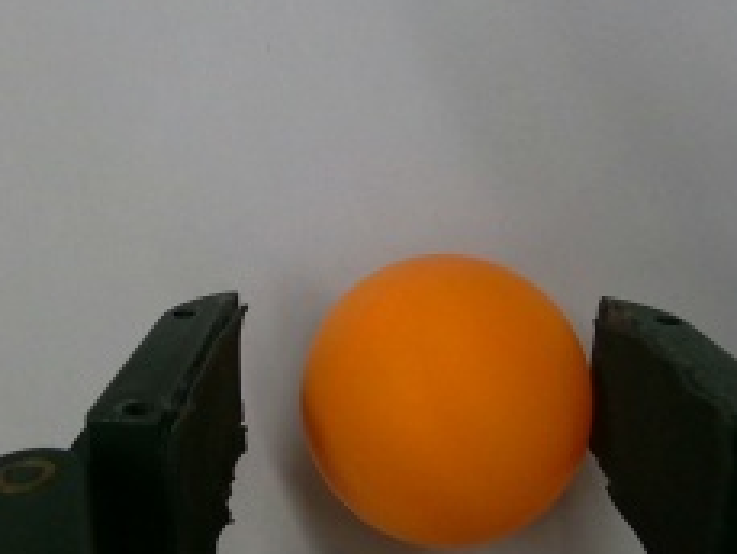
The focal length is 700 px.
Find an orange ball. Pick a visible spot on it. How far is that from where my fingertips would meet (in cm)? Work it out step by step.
Where the fingertips would meet: at (401, 346), depth ~ 11.2 cm
Orange ball: at (445, 391), depth ~ 8.6 cm
Forward = object depth - fingertip depth = 8.6 - 11.2 = -2.6 cm
Right of the fingertips ~ 0.3 cm
Down from the fingertips ~ 0.4 cm
Straight-line distance = sqrt(forward**2 + right**2 + down**2) = sqrt((-2.6)**2 + 0.3**2 + 0.4**2) = 2.6 cm
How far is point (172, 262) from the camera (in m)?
0.12
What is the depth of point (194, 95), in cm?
13.0
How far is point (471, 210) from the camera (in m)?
0.12
